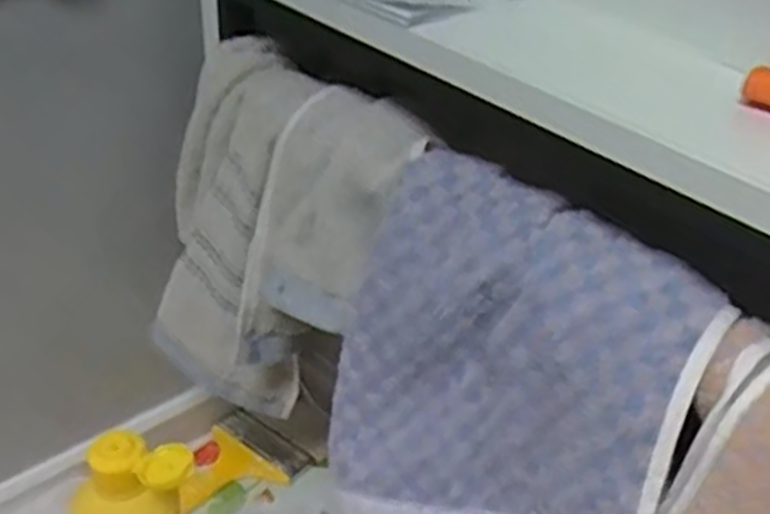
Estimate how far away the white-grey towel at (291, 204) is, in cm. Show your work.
Opposite edges: (341, 86), (204, 388)
Actual size ≈ 19.9 cm
Size in the image = √((341 − 204)² + (388 − 86)²) = 332 px
Focal length ≈ 890 px
Depth = focal length × actual size ÷ size in the image = 890 × 19.9 ÷ 332 = 53.3 cm
